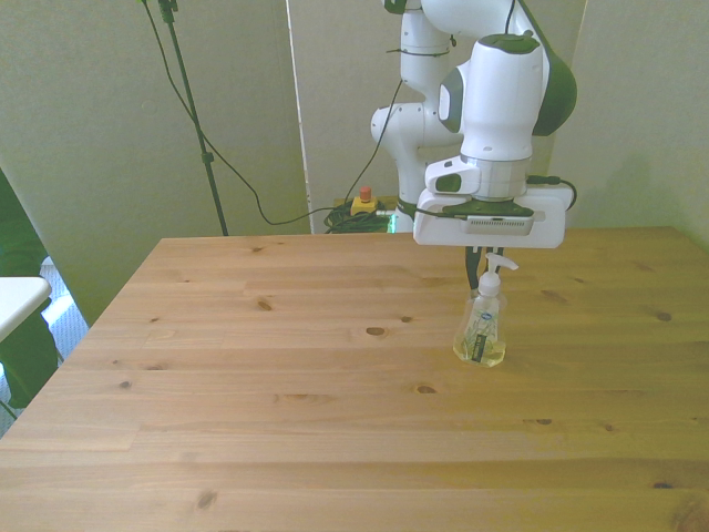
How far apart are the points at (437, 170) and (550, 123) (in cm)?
16.7
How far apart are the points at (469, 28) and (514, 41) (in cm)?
24.7
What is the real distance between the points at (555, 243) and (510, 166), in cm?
13.4
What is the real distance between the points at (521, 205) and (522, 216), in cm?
1.7
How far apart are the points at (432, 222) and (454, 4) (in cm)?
34.6
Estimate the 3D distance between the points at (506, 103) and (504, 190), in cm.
10.0
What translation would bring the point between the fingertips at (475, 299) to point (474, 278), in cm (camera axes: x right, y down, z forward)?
-0.9, -3.2, -2.8
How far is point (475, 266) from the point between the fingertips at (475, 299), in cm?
6.3
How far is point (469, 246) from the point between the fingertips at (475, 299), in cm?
9.5
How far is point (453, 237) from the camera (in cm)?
59.5
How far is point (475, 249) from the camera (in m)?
0.607
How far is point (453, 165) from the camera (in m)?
0.562
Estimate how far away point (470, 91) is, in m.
0.509
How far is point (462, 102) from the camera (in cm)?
54.5
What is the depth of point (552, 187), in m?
0.561
